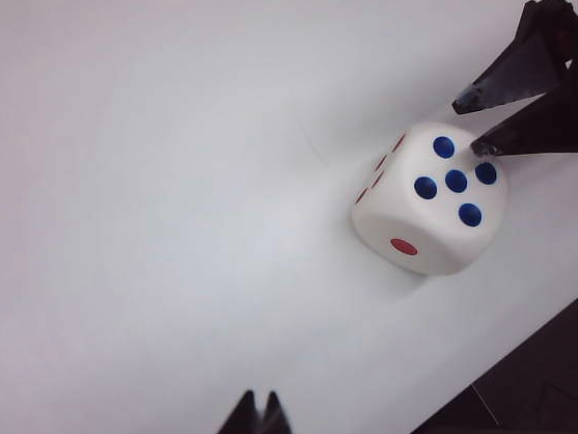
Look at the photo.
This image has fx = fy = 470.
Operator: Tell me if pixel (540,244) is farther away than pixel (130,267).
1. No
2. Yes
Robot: 2.
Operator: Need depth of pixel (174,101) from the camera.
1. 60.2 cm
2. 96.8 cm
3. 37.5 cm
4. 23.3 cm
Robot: 3.
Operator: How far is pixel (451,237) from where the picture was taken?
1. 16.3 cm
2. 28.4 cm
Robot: 2.
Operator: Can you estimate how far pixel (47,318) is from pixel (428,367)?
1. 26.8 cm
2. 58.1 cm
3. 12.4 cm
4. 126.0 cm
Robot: 1.
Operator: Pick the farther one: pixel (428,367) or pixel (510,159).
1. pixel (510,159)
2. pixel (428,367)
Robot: 1.
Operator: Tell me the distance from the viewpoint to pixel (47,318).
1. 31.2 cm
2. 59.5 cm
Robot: 1.
